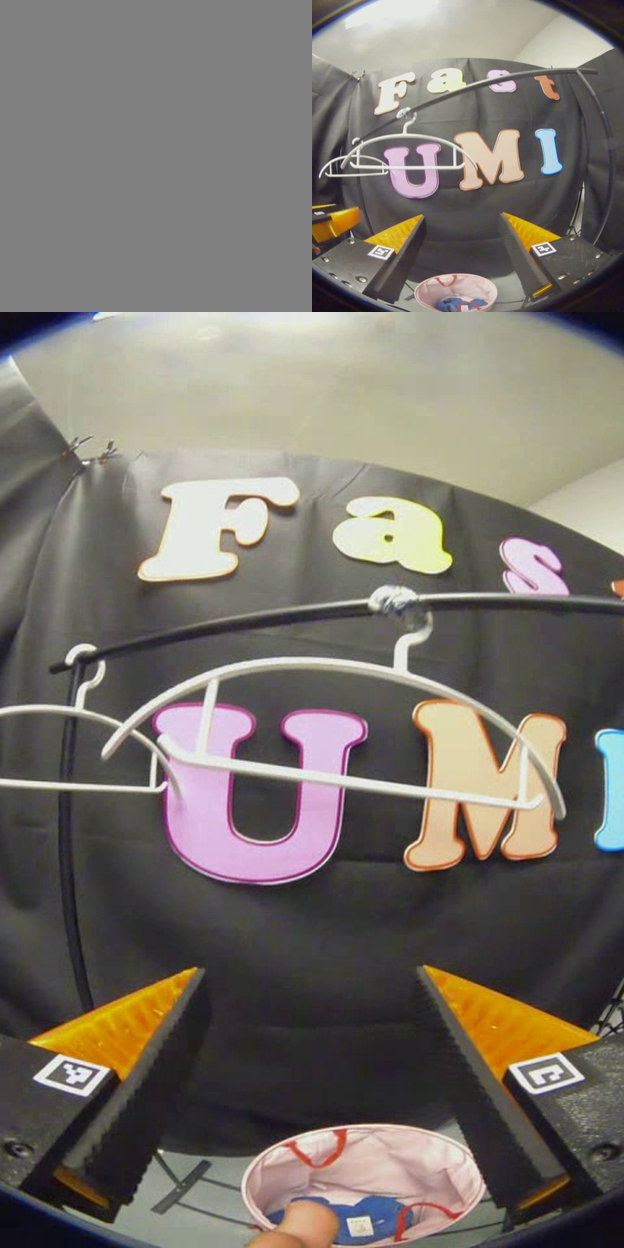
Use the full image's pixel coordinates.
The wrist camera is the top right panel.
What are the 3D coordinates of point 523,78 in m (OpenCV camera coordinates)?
(0.116, -0.180, 0.224)

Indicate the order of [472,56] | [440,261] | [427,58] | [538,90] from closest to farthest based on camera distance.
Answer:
1. [440,261]
2. [538,90]
3. [427,58]
4. [472,56]

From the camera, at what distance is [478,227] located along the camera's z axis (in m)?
0.637

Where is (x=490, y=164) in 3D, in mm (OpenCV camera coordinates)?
(107, 48, 659)

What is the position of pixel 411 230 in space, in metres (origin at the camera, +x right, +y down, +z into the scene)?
(-0.051, 0.077, 0.103)

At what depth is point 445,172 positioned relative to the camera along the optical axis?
0.650 metres

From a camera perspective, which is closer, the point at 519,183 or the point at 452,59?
the point at 519,183

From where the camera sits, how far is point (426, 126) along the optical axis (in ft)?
2.195

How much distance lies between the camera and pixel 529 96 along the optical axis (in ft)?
2.464

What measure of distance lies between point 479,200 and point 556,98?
3.040 feet

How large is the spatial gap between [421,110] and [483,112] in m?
0.335

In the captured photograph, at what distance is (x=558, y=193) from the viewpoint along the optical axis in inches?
27.15

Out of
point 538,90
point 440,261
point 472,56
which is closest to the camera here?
point 440,261

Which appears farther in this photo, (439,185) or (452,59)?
(452,59)

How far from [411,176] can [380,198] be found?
23.2cm

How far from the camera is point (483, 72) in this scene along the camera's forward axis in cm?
76.4

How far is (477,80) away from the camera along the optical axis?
2.463ft

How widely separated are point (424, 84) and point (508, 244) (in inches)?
35.59

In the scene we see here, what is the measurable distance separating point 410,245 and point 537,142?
0.786 m

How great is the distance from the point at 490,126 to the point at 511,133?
12.0 centimetres

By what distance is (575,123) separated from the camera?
754 millimetres

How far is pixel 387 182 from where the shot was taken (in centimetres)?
62.5

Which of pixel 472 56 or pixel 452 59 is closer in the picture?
pixel 452 59
